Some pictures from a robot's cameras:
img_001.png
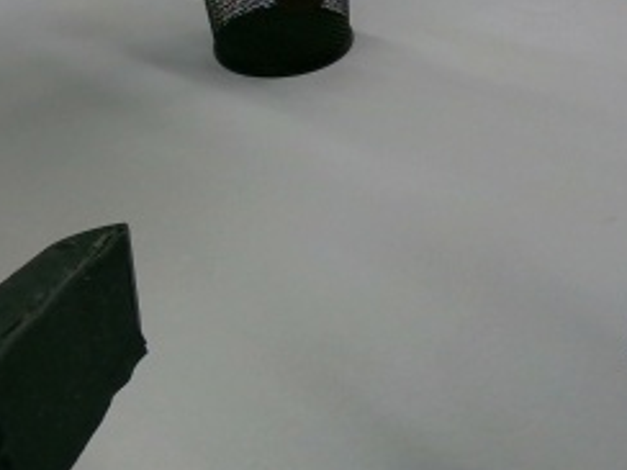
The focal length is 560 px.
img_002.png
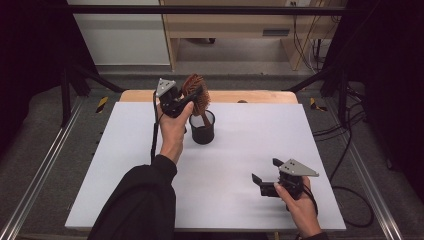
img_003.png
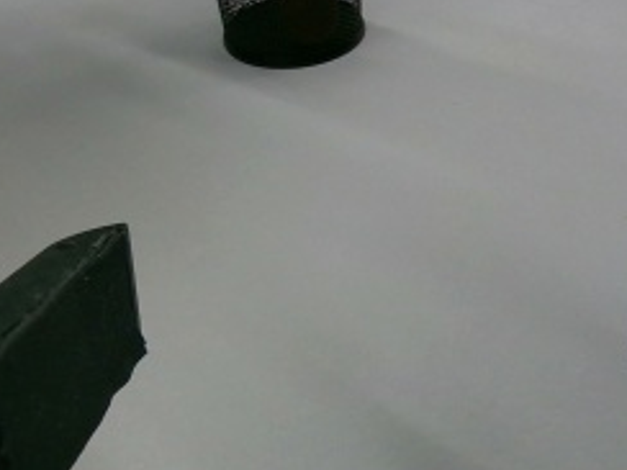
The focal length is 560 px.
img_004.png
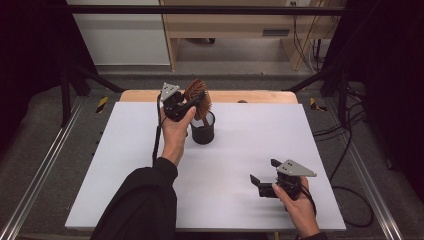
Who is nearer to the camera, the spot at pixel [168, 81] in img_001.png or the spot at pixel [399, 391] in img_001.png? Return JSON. {"answer": "spot at pixel [399, 391] in img_001.png"}
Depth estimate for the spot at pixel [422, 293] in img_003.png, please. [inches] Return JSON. {"answer_in": 7.4}
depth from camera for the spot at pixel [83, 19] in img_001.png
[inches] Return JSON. {"answer_in": 15.2}
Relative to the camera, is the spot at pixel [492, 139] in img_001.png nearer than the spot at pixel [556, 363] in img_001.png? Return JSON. {"answer": false}
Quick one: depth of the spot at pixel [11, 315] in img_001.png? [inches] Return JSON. {"answer_in": 2.6}
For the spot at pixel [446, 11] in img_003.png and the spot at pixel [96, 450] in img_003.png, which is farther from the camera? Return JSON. {"answer": "spot at pixel [446, 11] in img_003.png"}
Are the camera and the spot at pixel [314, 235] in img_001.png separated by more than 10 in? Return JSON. {"answer": false}
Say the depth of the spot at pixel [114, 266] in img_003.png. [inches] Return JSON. {"answer_in": 3.3}
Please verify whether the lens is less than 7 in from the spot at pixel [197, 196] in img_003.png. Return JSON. {"answer": false}
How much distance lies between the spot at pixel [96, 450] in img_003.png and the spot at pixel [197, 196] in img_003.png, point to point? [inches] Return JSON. {"answer_in": 4.2}
